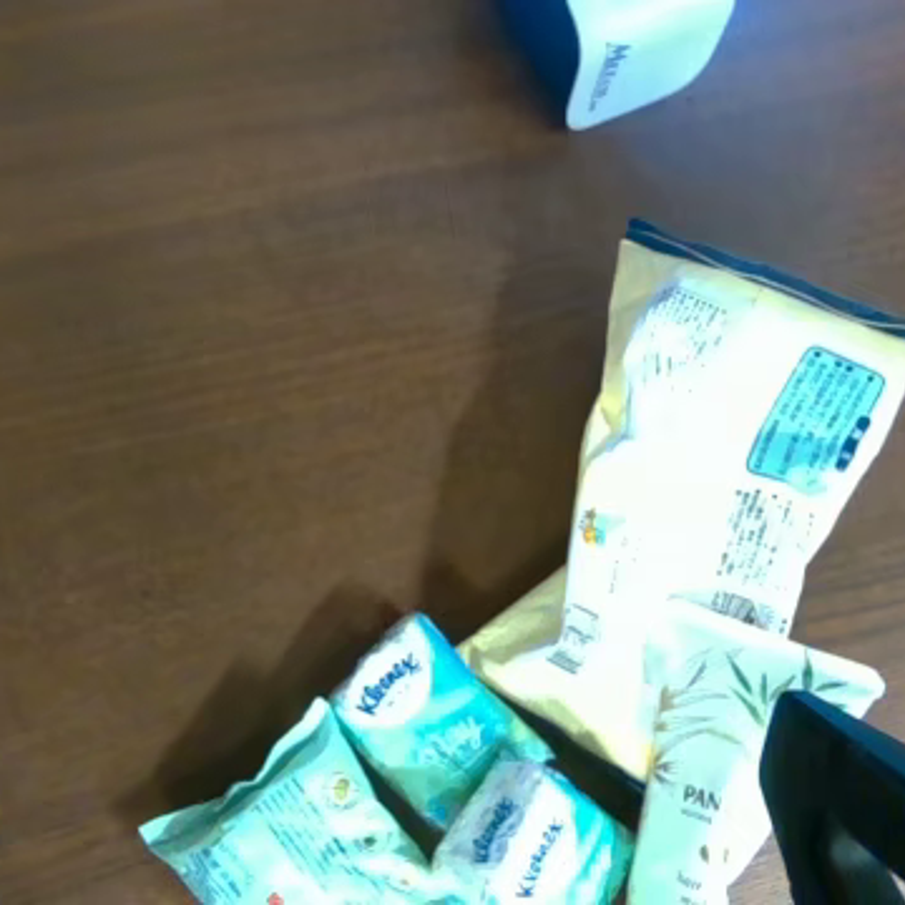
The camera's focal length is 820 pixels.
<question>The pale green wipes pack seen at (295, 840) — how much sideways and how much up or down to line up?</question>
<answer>2.5 cm left and 17.8 cm down</answer>
